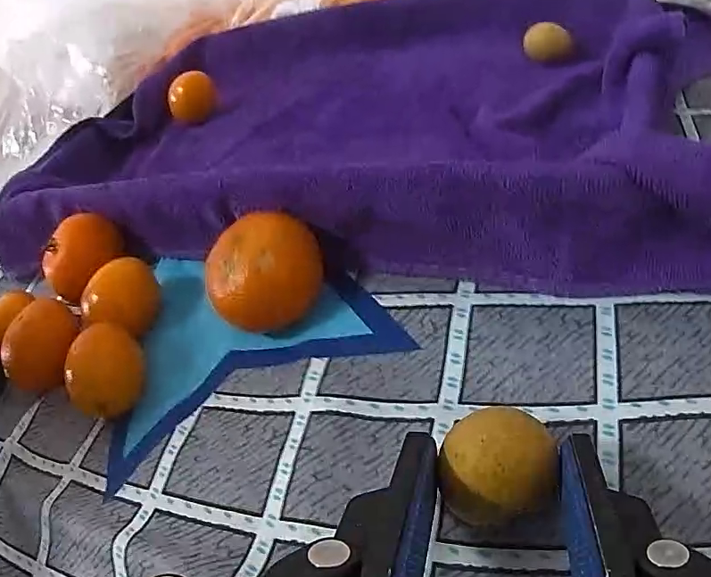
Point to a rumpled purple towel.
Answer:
(417,150)

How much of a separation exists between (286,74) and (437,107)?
145 millimetres

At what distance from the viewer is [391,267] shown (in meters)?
0.183

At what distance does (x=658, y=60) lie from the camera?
0.578 ft

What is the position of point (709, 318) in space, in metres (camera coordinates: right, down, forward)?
(0.098, 0.008, 0.130)

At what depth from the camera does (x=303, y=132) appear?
27.7cm

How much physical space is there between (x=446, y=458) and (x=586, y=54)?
0.777 ft

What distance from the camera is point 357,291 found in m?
0.186

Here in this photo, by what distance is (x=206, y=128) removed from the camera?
1.074 ft

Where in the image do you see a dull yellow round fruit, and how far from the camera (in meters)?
(499, 464), 0.105 meters

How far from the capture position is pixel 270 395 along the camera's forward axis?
16.6 cm

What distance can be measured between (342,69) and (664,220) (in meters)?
0.252

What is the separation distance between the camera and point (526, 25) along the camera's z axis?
0.283m

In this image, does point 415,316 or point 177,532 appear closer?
point 177,532

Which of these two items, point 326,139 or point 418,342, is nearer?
point 418,342

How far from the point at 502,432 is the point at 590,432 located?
0.029 metres

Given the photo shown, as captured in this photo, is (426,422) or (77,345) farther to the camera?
(77,345)

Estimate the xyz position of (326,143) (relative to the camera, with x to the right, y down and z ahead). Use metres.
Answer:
(-0.016, -0.070, 0.261)

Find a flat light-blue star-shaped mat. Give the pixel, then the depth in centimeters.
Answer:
(202, 346), 19.3 centimeters

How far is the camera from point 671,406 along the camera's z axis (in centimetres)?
11.7
